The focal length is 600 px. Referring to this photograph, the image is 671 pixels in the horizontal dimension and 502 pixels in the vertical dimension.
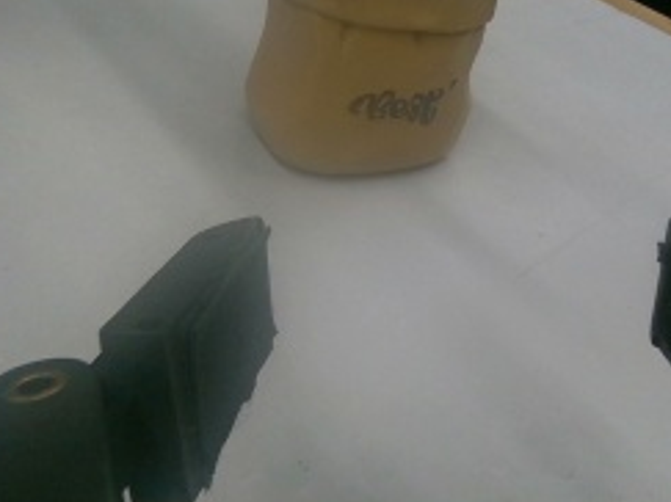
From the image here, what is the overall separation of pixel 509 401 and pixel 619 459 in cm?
3.3

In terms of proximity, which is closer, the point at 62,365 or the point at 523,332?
the point at 62,365

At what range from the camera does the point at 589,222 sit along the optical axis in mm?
224

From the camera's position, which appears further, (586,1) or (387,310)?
(586,1)

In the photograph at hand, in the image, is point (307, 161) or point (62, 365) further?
point (307, 161)

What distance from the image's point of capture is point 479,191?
0.748 feet

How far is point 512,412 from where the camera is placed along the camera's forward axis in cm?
16.0

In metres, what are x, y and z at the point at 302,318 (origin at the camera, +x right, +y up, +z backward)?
(-0.009, -0.019, -0.176)

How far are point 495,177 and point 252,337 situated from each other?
0.549ft

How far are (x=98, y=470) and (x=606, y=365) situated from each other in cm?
15.8

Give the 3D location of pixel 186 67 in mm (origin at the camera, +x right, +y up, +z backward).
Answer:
(-62, 78, -263)

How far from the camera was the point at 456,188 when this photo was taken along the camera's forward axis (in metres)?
0.23

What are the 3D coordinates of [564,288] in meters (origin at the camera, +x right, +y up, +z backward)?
(0.078, -0.013, -0.196)

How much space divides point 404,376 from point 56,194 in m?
0.12

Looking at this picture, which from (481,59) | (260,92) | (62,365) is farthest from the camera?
(481,59)

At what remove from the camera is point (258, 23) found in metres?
0.30

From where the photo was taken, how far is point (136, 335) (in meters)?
0.07

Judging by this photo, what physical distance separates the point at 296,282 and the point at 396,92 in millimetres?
72

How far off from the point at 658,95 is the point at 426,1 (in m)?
0.20

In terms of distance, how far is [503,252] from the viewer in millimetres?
205

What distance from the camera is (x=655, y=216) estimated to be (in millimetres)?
231

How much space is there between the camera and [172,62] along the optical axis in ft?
0.86

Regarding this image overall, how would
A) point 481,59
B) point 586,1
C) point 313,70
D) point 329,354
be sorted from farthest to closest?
point 586,1 > point 481,59 > point 313,70 > point 329,354
